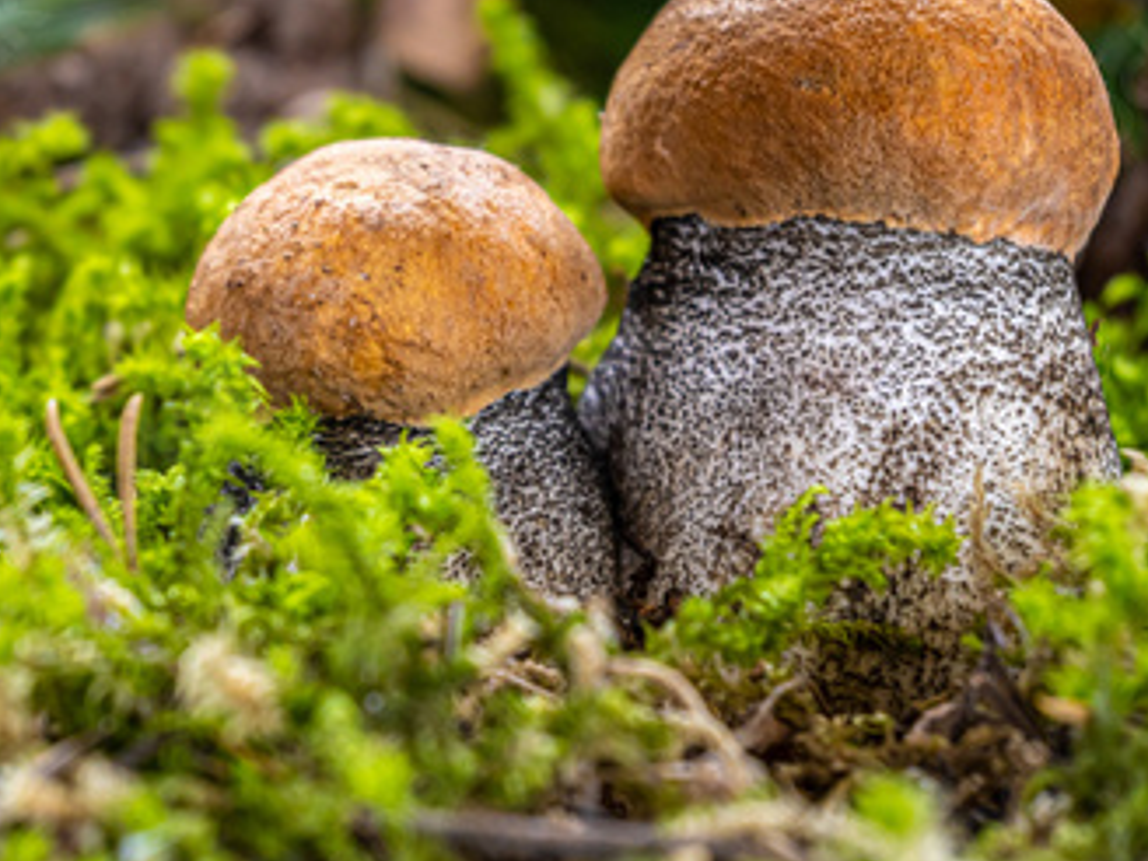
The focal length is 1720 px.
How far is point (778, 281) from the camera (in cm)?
22.1
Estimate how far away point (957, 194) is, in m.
0.209
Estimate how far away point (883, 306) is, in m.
0.217
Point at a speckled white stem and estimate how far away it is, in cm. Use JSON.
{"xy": [848, 400], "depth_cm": 21.7}
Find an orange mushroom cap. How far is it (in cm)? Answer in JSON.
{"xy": [862, 99], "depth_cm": 20.6}
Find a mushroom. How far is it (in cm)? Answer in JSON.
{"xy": [855, 264], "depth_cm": 21.8}
